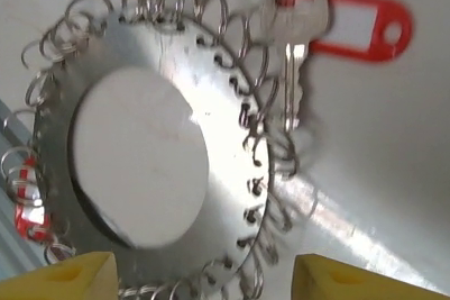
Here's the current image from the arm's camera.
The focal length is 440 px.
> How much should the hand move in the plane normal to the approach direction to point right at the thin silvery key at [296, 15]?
Right by 3.4 centimeters; up by 3.2 centimeters.
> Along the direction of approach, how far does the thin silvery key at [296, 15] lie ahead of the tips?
9.3 centimeters.
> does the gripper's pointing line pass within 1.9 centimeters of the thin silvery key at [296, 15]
Nope.
